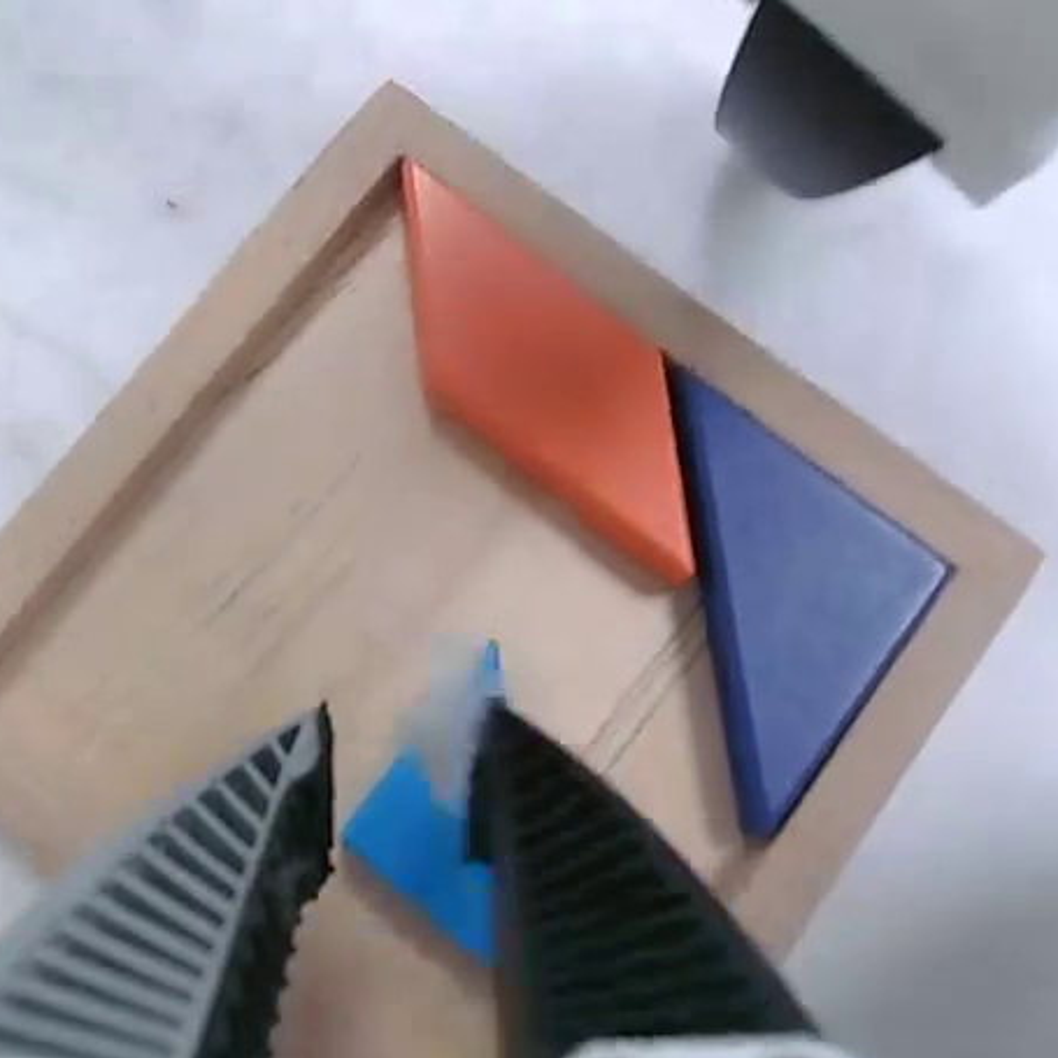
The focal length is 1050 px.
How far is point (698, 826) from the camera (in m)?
0.150
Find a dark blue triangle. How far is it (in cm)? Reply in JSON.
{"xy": [801, 582], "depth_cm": 15.0}
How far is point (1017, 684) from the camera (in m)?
0.154
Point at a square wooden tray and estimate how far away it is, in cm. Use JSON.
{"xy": [115, 454], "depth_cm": 15.9}
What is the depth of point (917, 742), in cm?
14.7
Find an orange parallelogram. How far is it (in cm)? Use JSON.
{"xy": [545, 373], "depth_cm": 15.6}
